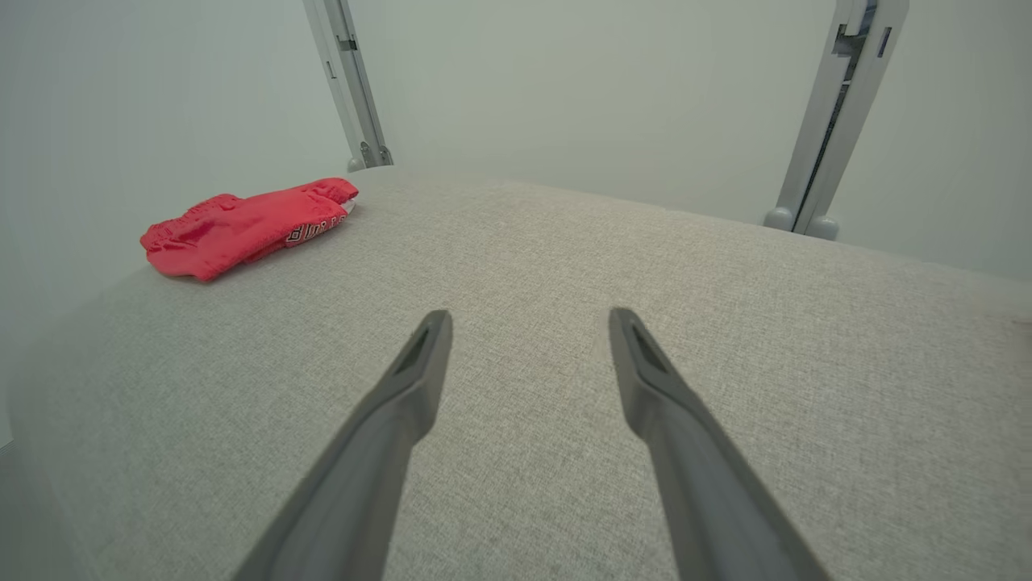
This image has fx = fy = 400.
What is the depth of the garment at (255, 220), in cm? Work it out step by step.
Physical span ≈ 22.1 cm
Endpoints: (151, 263), (348, 182)
Span in pixels = √((348 - 151)² + (263 - 182)²) = 213 px
Distance = focal length × physical span / span in pixels = 400 × 22.1 / 213 = 41.5 cm
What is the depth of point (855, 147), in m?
0.55
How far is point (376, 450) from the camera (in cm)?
6.8
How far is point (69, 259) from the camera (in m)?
0.60
